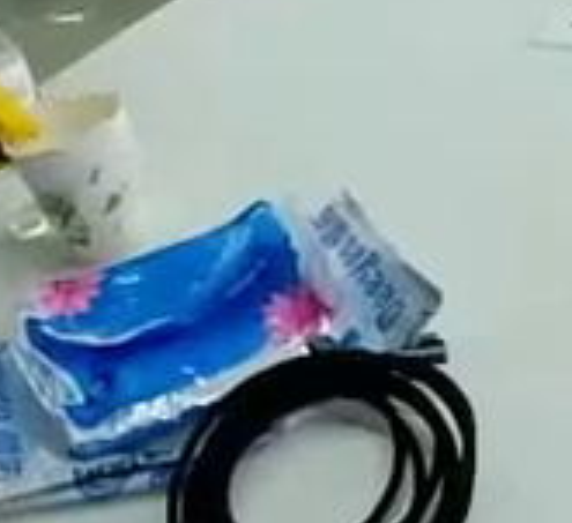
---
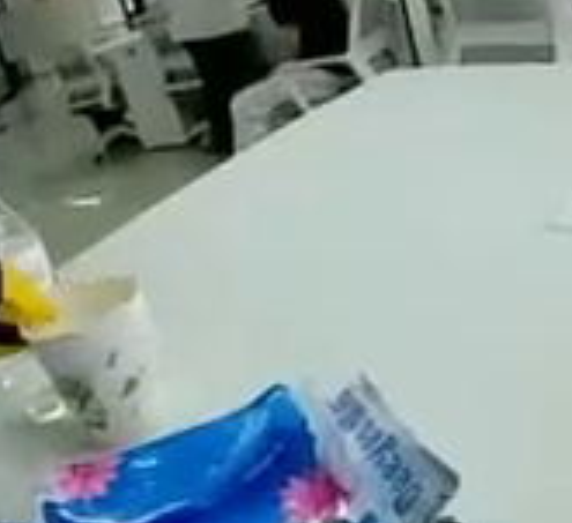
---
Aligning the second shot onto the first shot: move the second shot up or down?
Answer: Up
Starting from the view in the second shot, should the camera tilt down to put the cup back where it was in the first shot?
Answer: Yes
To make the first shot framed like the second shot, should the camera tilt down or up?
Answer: Up
